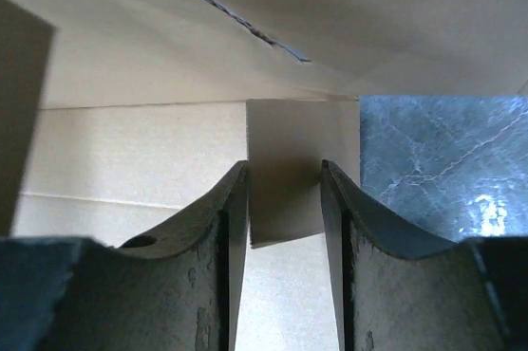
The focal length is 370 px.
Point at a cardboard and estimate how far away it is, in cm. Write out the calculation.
Pixel: (292, 135)
Edge pixels: (302, 101), (302, 236)
Size in pixels = 236 - 101 = 135 px
True size ≈ 5.4 cm
Distance from the camera = focal length · true size / size in pixels = 370 · 5.4 / 135 = 14.8 cm
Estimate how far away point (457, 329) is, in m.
0.041
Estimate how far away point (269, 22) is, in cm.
12.1
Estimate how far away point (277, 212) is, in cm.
14.2
